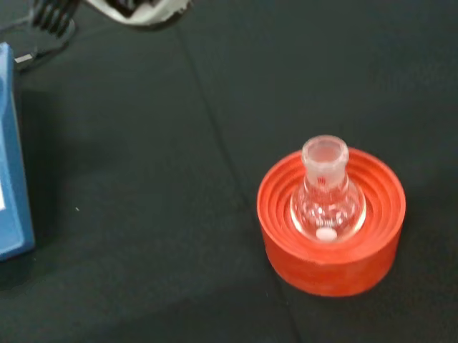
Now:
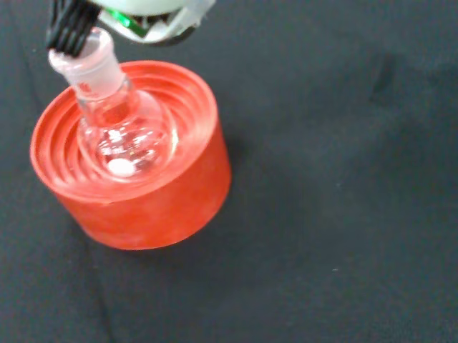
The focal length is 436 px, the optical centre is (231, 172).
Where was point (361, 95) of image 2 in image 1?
out of view
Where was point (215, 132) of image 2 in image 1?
[403, 218]
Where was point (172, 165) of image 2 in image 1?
[362, 237]
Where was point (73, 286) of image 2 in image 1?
[272, 314]
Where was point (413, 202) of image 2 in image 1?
out of view
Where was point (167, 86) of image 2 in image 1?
[356, 169]
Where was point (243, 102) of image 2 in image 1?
[404, 180]
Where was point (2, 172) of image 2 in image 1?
[207, 211]
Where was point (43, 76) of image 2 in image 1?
[231, 132]
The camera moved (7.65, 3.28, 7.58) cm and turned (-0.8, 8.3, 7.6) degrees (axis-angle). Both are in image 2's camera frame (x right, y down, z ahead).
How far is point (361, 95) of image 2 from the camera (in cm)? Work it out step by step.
Same point in image 1: out of view, so can't triangulate
Depth: about 27.9 cm
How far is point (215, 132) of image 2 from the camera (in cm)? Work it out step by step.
Same point in image 1: (403, 218)
Lens distortion: small
Corrected for the turn = (403, 218) rotated by (0.8, -8.3, -7.6) degrees = (337, 192)
Disparity in x = 337 - 215 = 122 px
Pixels from centre = 337 - 231 = 106 px
Depth = (focal length * move right - pixels from centre * move ahead) / disparity = (436 * 7.65 - 106 * 7.58) / 122 = (3335.4 - 803.48) / 122 = 2531.92 / 122 = 20.8 cm
